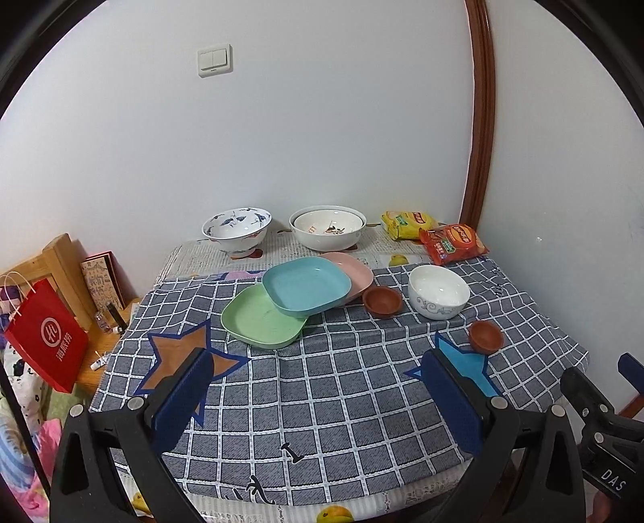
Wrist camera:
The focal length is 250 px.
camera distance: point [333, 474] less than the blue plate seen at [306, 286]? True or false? true
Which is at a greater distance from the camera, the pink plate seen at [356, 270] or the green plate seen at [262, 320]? the pink plate
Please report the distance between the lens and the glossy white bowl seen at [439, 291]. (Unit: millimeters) roughly 453 mm
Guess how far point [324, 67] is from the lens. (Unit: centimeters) roughly 47.5 cm
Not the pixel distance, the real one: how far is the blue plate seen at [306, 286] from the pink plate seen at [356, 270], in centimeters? roughly 12.4 cm
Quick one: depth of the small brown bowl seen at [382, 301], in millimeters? roughly 455 mm
